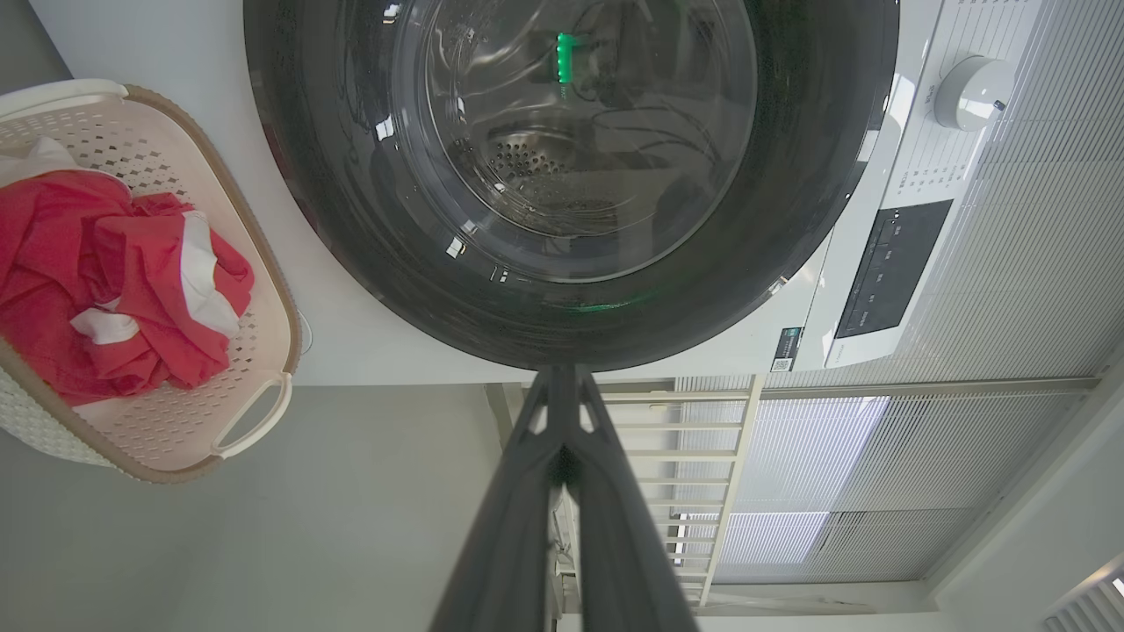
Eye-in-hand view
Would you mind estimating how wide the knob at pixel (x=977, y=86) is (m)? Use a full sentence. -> In reality, the knob at pixel (x=977, y=86) is 0.06 m wide.
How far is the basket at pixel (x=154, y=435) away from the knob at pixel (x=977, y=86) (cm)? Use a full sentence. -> The knob at pixel (x=977, y=86) lies at a distance from the basket at pixel (x=154, y=435) of about 78 cm.
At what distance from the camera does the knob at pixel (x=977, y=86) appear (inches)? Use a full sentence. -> The z-distance from the camera to the knob at pixel (x=977, y=86) is 13 in.
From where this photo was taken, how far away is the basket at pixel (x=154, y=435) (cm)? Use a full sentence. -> From where the picture was taken, the basket at pixel (x=154, y=435) is about 38 cm away.
